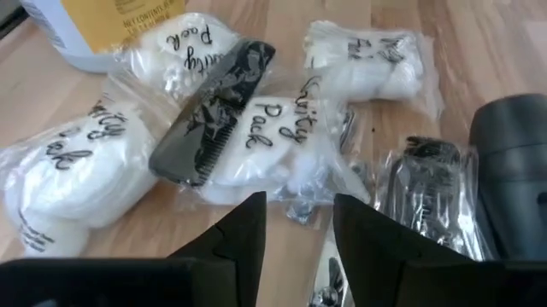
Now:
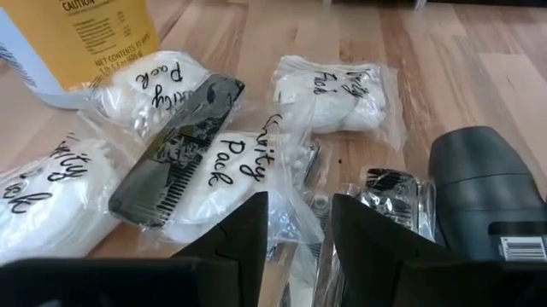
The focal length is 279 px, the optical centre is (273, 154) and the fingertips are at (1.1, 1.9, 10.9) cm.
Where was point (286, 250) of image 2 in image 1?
[322, 214]
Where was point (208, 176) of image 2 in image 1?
[245, 139]
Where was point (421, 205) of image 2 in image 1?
[463, 174]
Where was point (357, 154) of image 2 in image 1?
[391, 124]
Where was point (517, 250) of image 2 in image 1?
out of view
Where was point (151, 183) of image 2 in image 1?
[188, 145]
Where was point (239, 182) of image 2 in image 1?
[279, 144]
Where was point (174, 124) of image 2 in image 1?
[208, 86]
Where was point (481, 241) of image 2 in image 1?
[528, 213]
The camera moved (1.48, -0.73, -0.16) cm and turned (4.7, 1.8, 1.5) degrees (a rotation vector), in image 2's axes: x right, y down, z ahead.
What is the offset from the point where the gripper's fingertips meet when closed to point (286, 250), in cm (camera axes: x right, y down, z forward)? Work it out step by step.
Match in image 1: (322, 214)
Lens distortion: small
Without the rotation = (322, 214) rotated by (-4.7, -1.8, -1.5) degrees = (316, 237)
Shift in x = 316 − 286 = 30 px
Pixels from centre = 316 − 273 = 43 px
Depth = (focal length × move right − pixels from centre × move ahead) ÷ shift = (279 × 1.48 − 43 × (-0.16)) ÷ 30 = (412.92 − (-6.88)) ÷ 30 = 419.8 ÷ 30 = 14.0 cm
Right of the camera = (x − centre x) × depth ÷ focal length = (286 − 273) × 14.0 ÷ 279 = 0.7 cm
Down from the camera = (y − centre y) × depth ÷ focal length = (250 − 154) × 14.0 ÷ 279 = 4.8 cm
Offset = (right, down, depth) − fingertips = (0.7, 4.8, 14.0) − (1.1, 1.9, 10.9) = (-0.4, 2.9, 3.1) cm
Would the fingertips close on that exact spot? no
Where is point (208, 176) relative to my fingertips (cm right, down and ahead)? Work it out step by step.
Match in image 1: (245, 139)
Lens distortion: small
Without the rotation = (245, 139) rotated by (-4.7, -1.8, -1.5) degrees = (236, 163)
Shift in x = 236 − 208 = 28 px
Pixels from centre = 236 − 273 = -37 px
Depth = (focal length × move right − pixels from centre × move ahead) ÷ shift = (279 × 1.48 − (-37) × (-0.16)) ÷ 28 = (412.92 − 5.92) ÷ 28 = 407 ÷ 28 = 14.5 cm
Right of the camera = (x − centre x) × depth ÷ focal length = (208 − 273) × 14.5 ÷ 279 = -3.4 cm
Down from the camera = (y − centre y) × depth ÷ focal length = (176 − 154) × 14.5 ÷ 279 = 1.1 cm
Offset = (right, down, depth) − fingertips = (-3.4, 1.1, 14.5) − (1.1, 1.9, 10.9) = (-4.5, -0.8, 3.6) cm
Would the fingertips close on that exact spot? no
